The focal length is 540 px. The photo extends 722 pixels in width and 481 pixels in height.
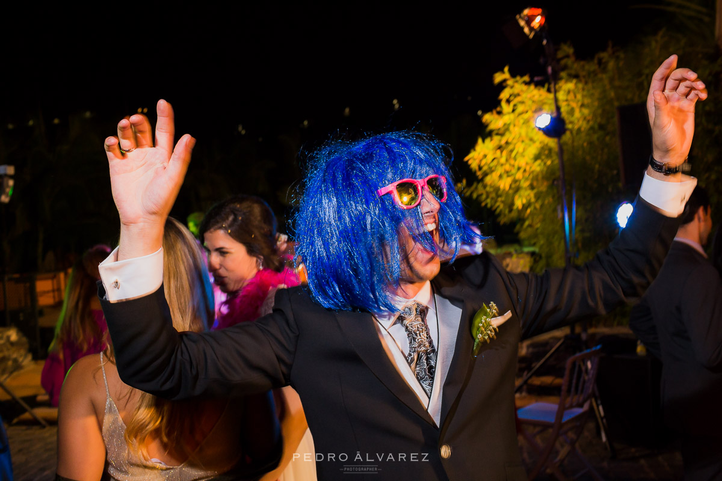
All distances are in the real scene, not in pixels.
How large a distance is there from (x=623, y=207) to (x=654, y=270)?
3396 millimetres

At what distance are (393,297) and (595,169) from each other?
745 cm

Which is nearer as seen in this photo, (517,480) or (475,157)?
(517,480)

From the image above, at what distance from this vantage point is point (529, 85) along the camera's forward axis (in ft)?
26.9

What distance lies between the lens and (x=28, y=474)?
4.71 m

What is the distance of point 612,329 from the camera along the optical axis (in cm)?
726

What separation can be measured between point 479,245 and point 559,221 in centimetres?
727

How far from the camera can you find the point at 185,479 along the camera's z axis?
1712 mm

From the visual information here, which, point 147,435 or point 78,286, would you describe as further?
point 78,286

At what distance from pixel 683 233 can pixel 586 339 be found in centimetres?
325

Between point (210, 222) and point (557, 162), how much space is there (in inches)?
246

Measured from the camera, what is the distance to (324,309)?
56.5 inches

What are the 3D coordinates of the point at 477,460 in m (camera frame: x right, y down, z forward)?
(0.28, 0.53, 1.30)

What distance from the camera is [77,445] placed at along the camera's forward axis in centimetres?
161

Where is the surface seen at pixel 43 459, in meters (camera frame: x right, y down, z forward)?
(-2.96, 2.04, 5.04)

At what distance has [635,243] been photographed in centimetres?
142

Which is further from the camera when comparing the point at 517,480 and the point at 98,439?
the point at 98,439

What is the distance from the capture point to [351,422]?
1.35 metres

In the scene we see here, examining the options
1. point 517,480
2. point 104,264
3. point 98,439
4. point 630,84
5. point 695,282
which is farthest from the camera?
point 630,84

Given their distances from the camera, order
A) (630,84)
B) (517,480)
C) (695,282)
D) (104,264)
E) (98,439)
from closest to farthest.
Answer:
(104,264), (517,480), (98,439), (695,282), (630,84)

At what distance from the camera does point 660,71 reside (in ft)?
4.60

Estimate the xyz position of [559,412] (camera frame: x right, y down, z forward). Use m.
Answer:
(1.37, 1.19, 3.73)

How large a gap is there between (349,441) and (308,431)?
1138mm
